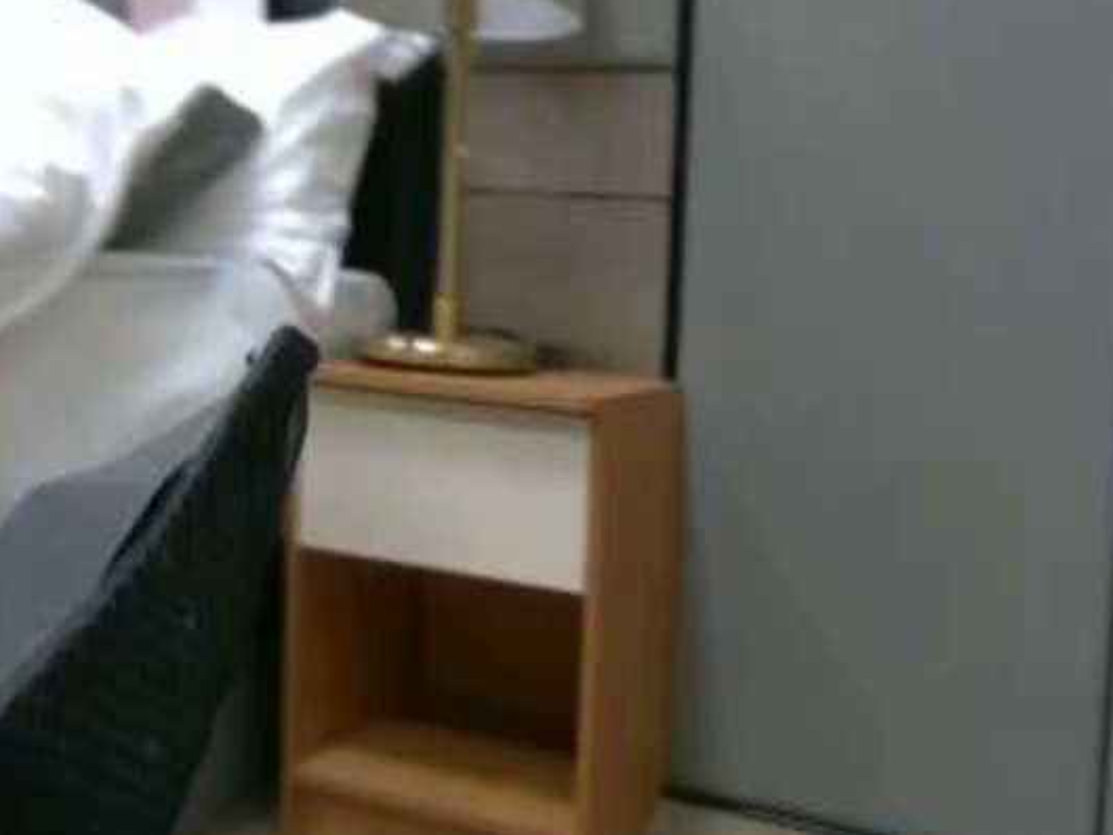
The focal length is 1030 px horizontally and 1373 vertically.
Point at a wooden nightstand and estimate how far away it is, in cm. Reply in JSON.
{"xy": [482, 621], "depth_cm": 143.9}
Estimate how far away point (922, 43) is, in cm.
122.4
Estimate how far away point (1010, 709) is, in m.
1.238
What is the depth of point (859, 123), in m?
1.254
